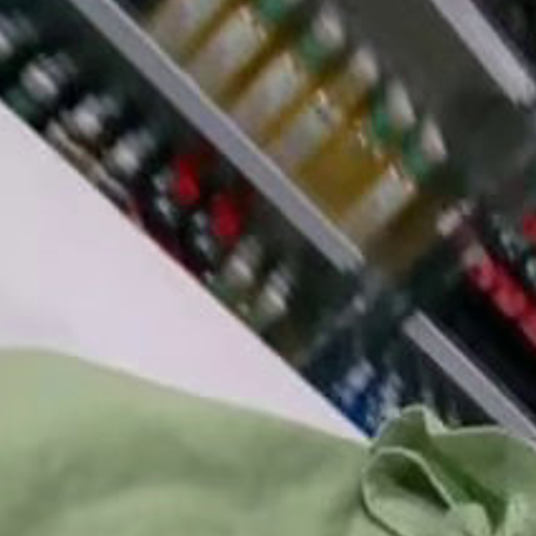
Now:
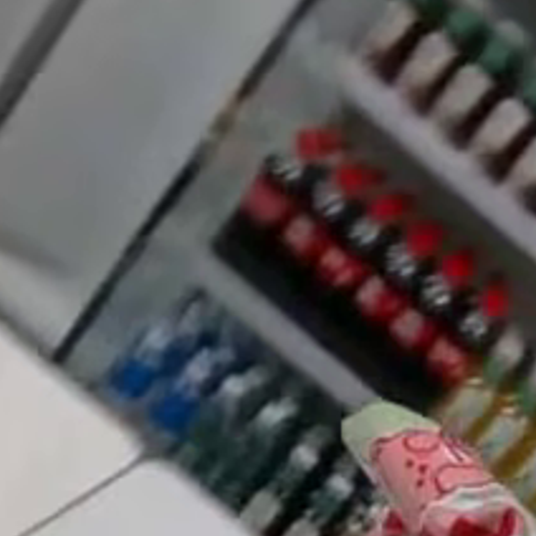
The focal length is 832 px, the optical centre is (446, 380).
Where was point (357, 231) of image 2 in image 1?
out of view
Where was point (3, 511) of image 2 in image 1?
out of view
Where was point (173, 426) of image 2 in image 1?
out of view
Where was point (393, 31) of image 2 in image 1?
out of view
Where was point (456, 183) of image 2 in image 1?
out of view
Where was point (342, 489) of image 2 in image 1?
[43, 88]
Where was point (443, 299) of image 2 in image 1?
out of view
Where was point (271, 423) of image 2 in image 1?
out of view
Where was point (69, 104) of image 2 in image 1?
out of view
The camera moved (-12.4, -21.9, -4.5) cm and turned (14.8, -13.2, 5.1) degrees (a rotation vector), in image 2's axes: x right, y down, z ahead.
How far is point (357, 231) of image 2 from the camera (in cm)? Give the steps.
Same point in image 1: out of view, so can't triangulate
Depth ≈ 125.3 cm
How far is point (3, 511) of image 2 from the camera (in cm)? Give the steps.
Same point in image 1: out of view, so can't triangulate
Depth ≈ 44.4 cm
